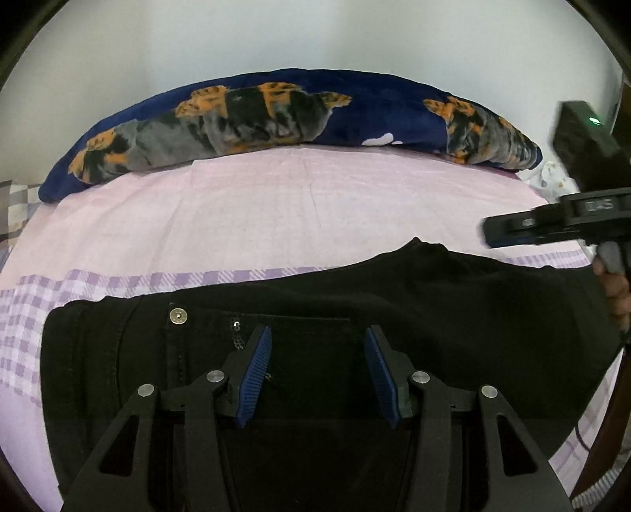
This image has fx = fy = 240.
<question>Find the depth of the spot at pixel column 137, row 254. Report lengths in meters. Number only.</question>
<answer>0.182</answer>
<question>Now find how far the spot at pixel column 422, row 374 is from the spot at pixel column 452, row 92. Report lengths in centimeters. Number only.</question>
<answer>60.4</answer>
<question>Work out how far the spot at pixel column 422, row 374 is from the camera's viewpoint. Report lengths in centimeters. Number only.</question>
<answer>7.6</answer>
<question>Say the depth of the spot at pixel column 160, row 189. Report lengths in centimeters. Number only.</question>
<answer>24.2</answer>
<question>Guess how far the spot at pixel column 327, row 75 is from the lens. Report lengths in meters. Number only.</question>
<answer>0.279</answer>
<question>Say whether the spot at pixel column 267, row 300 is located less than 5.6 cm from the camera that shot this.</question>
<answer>No.</answer>
